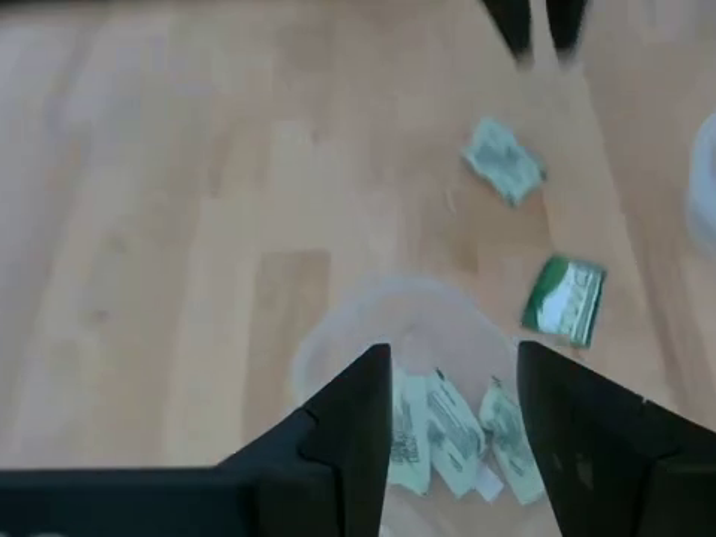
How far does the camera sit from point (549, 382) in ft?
0.27

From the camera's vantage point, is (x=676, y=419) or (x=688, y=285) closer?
(x=676, y=419)

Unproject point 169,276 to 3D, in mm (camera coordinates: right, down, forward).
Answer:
(-122, 5, 327)

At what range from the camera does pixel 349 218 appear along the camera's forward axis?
32.2 cm

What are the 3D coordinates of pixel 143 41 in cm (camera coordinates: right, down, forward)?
(-18.4, -19.7, 43.8)

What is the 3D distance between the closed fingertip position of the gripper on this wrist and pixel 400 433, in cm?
16.1

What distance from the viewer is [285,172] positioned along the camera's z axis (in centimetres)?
34.8

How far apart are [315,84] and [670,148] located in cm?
26.1

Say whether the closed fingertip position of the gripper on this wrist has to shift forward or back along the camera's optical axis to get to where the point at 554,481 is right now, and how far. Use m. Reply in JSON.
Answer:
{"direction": "back", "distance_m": 0.025}

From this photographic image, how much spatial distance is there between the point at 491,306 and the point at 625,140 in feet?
0.50

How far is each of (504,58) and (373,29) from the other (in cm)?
11.2

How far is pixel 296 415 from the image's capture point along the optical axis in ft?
0.24

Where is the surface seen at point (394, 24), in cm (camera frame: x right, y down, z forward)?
(3.1, -20.1, 39.7)

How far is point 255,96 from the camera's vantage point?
0.39 m

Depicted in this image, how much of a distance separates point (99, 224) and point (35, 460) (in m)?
0.15

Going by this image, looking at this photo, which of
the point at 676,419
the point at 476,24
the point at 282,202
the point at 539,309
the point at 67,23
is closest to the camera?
the point at 676,419

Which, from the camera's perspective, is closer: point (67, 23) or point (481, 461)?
point (481, 461)

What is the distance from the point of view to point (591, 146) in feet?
1.03

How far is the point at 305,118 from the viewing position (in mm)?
367

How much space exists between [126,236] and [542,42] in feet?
1.11

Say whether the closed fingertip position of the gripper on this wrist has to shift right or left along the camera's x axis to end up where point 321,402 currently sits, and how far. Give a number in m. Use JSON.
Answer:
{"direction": "left", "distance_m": 0.027}

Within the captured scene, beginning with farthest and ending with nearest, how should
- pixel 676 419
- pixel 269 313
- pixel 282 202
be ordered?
pixel 282 202 > pixel 269 313 > pixel 676 419

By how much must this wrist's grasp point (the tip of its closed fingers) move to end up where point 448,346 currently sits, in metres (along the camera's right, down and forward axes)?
(0.031, 0.025, 0.165)

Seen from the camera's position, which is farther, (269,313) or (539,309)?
(269,313)

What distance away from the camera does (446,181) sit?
321 mm

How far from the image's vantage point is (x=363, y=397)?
78 mm

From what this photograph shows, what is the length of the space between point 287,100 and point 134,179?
12.6 cm
